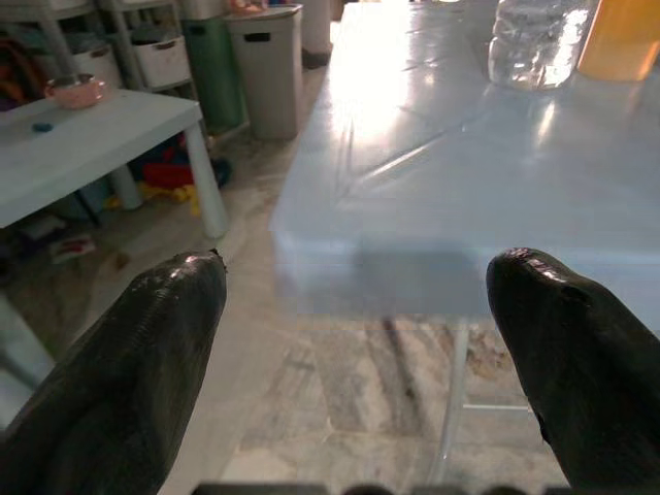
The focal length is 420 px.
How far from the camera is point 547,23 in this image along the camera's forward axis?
30.1cm

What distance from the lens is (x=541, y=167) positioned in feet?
0.761

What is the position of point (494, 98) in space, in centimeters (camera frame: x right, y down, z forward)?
(12.4, -11.3, 32.1)

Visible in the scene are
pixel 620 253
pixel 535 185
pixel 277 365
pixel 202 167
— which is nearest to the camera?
pixel 620 253

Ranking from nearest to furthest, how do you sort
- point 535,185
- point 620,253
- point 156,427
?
point 156,427 < point 620,253 < point 535,185

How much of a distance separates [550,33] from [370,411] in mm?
797

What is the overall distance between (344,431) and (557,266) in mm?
885

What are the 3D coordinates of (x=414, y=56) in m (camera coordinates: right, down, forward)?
(0.085, -0.197, 0.435)

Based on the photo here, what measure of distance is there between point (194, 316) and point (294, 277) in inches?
4.12

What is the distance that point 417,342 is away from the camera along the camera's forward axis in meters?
1.041

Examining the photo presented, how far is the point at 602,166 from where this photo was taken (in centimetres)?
23.2

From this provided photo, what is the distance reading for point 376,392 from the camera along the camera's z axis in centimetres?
94.5

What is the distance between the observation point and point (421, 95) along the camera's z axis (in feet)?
1.088

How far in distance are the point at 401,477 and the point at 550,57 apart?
2.523ft

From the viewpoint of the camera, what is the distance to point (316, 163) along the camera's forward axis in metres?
0.238

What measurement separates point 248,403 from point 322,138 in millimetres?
808

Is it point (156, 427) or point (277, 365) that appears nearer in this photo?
point (156, 427)

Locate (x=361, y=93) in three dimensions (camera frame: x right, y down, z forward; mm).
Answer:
(23, -122, 336)

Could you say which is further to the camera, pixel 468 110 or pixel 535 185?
pixel 468 110

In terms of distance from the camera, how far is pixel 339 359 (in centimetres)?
101.1

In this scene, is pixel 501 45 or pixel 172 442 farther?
pixel 501 45

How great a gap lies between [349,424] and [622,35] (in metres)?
0.806

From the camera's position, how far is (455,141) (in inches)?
10.22
